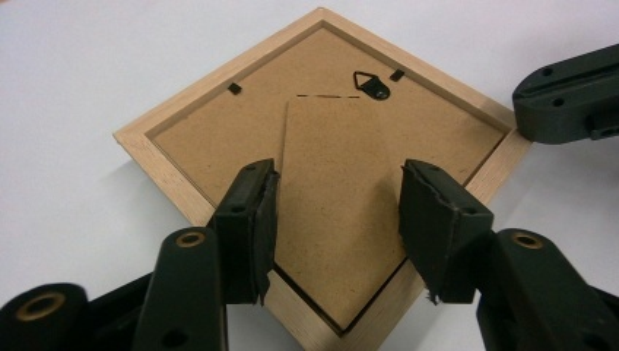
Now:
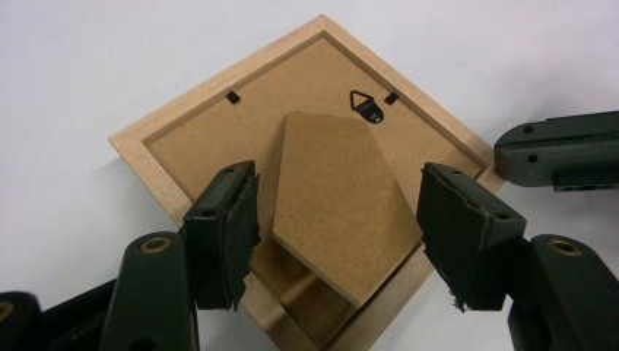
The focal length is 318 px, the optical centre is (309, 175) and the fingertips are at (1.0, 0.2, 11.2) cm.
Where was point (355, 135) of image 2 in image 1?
[360, 115]
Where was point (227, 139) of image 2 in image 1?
[229, 127]
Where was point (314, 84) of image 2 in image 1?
[316, 69]
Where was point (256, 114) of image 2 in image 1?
[258, 102]
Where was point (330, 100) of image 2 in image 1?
[333, 82]
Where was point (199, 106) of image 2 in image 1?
[201, 97]
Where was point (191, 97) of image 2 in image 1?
[193, 90]
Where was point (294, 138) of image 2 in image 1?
[297, 122]
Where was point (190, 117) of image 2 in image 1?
[192, 109]
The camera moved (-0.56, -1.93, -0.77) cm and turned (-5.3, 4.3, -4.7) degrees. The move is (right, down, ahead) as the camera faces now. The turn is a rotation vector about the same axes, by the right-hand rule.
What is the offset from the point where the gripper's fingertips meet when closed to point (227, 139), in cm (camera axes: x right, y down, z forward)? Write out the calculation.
Same point in image 1: (229, 127)
Lens distortion: small
Corrected for the turn = (229, 127) rotated by (5.3, -4.3, 4.7) degrees = (207, 87)
Parallax in y = 87 - 139 = -52 px
Pixels from centre = 87 - 175 = -88 px
Depth = (focal length · move down - pixels from centre · move ahead) / parallax = (318 · (-1.93) - (-88) · (-0.77)) / (-52) = (-613.74 - 67.76) / (-52) = -681.5 / (-52) = 13.1 cm
Right of the camera = (x - centre x) · depth / focal length = (227 - 309) · 13.1 / 318 = -3.4 cm
Down from the camera = (y - centre y) · depth / focal length = (139 - 175) · 13.1 / 318 = -1.5 cm
Offset = (right, down, depth) - fingertips = (-3.4, -1.5, 13.1) - (1.0, 0.2, 11.2) = (-4.4, -1.7, 1.9) cm
Between the fingers? no
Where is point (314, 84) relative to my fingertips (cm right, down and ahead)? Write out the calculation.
Same point in image 1: (316, 69)
Lens distortion: small
Corrected for the turn = (316, 69) rotated by (5.3, -4.3, 4.7) degrees = (302, 35)
Parallax in y = 35 - 84 = -49 px
Pixels from centre = 35 - 175 = -140 px
Depth = (focal length · move down - pixels from centre · move ahead) / parallax = (318 · (-1.93) - (-140) · (-0.77)) / (-49) = (-613.74 - 107.8) / (-49) = -721.54 / (-49) = 14.7 cm
Right of the camera = (x - centre x) · depth / focal length = (314 - 309) · 14.7 / 318 = 0.2 cm
Down from the camera = (y - centre y) · depth / focal length = (84 - 175) · 14.7 / 318 = -4.2 cm
Offset = (right, down, depth) - fingertips = (0.2, -4.2, 14.7) - (1.0, 0.2, 11.2) = (-0.8, -4.4, 3.5) cm
Between the fingers? no
